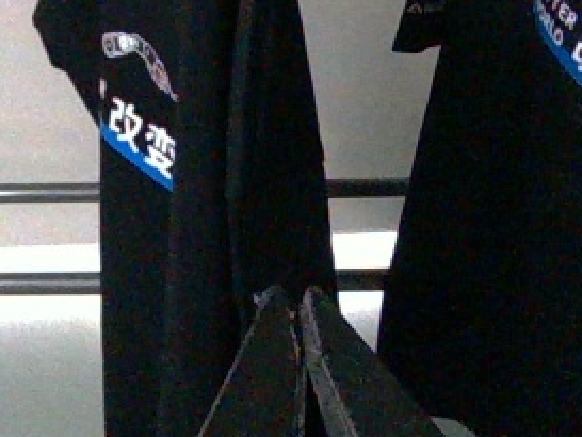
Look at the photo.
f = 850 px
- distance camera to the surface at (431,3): 27.9 inches.
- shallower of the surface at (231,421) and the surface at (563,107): The surface at (231,421).
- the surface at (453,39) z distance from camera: 28.6 inches.
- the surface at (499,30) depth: 27.1 inches.
